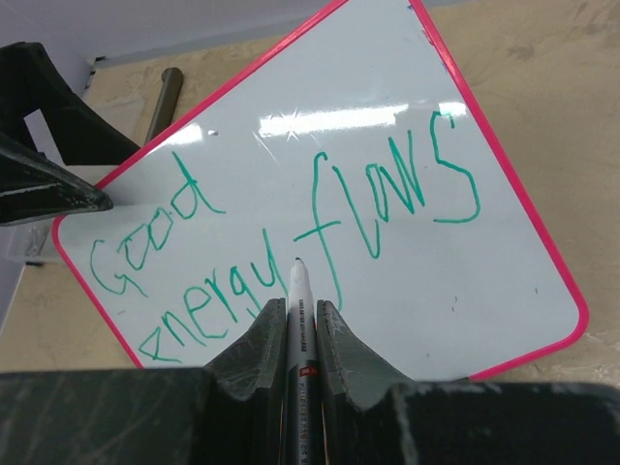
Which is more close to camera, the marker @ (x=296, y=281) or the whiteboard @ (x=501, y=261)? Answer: The marker
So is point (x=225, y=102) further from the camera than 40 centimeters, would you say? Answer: No
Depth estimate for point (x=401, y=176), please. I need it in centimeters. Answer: 28.7 centimeters
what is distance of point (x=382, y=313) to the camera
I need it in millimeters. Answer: 313 millimeters
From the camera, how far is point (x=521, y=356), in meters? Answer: 0.296 meters
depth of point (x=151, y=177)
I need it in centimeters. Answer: 33.0 centimeters
